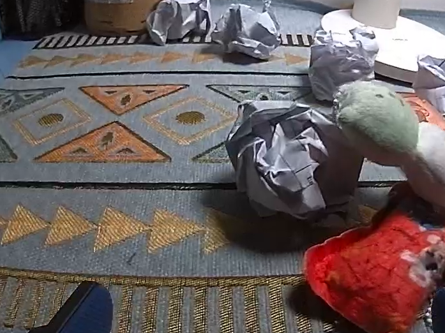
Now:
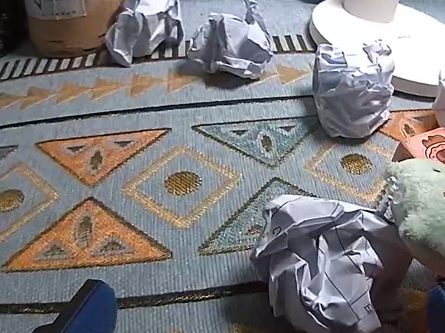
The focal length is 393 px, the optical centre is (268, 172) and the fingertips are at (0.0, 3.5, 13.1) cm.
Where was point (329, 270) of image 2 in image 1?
[283, 151]
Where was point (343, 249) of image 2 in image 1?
[295, 136]
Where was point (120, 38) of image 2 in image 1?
[158, 21]
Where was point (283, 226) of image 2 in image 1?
[249, 114]
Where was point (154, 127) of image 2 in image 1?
[175, 83]
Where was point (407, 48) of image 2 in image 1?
[403, 49]
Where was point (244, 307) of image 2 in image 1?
[220, 197]
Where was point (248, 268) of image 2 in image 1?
[229, 173]
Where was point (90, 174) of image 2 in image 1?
[119, 107]
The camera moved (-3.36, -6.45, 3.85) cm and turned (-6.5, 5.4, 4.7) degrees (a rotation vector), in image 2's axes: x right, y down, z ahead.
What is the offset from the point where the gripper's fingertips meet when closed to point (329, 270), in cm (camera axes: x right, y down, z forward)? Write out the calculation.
Match in image 1: (283, 151)
Lens distortion: small
Without the rotation = (283, 151) rotated by (6.5, -5.4, -4.7) degrees = (242, 106)
Parallax in y = 106 - 270 = -164 px
Pixels from centre = 106 - 172 = -66 px
Depth = (focal length * move down - pixels from centre * move ahead) / parallax = (393 * (-6.45) - (-66) * 3.85) / (-164) = (-2534.85 - (-254.1)) / (-164) = -2280.75 / (-164) = 13.9 cm
Right of the camera = (x - centre x) * depth / focal length = (329 - 268) * 13.9 / 393 = 2.2 cm
Down from the camera = (y - centre y) * depth / focal length = (270 - 172) * 13.9 / 393 = 3.5 cm
From the fingertips = (right, down, depth) - fingertips = (2.2, 3.5, 13.9) - (0.0, 3.5, 13.1) = (2.2, 0.0, 0.8) cm
Between the fingers? maybe
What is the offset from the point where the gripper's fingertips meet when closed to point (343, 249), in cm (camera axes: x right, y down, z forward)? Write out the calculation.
Match in image 1: (295, 136)
Lens distortion: small
Without the rotation = (295, 136) rotated by (6.5, -5.4, -4.7) degrees = (253, 90)
Parallax in y = 90 - 249 = -159 px
Pixels from centre = 90 - 172 = -82 px
Depth = (focal length * move down - pixels from centre * move ahead) / parallax = (393 * (-6.45) - (-82) * 3.85) / (-159) = (-2534.85 - (-315.7)) / (-159) = -2219.15 / (-159) = 14.0 cm
Right of the camera = (x - centre x) * depth / focal length = (343 - 268) * 14.0 / 393 = 2.7 cm
Down from the camera = (y - centre y) * depth / focal length = (249 - 172) * 14.0 / 393 = 2.7 cm
From the fingertips = (right, down, depth) - fingertips = (2.7, 2.7, 14.0) - (0.0, 3.5, 13.1) = (2.7, -0.8, 0.9) cm
Between the fingers? maybe
